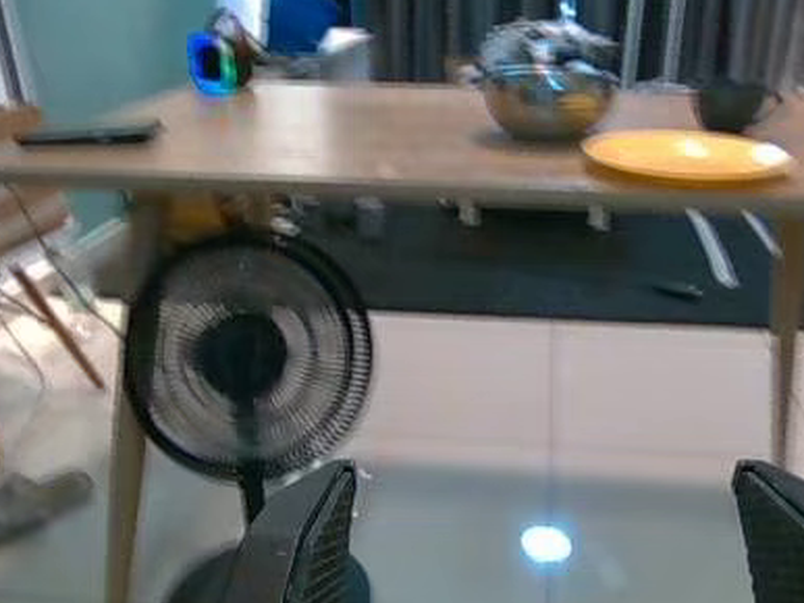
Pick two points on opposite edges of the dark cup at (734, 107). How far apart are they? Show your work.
Physical span ≈ 9.7 cm
Edges: (694, 107), (775, 107)
Apparent span = 775 - 694 = 81 px
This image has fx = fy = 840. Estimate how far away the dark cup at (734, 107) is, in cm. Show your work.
Distance from the camera = focal length · physical span / apparent span = 840 · 9.7 / 81 = 100.6 cm
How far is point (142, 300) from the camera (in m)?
0.986
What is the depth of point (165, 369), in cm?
100.8
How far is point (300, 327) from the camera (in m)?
1.035
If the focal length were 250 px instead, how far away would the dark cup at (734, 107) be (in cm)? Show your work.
Distance from the camera = focal length · physical span / apparent span = 250 · 9.7 / 81 = 29.9 cm
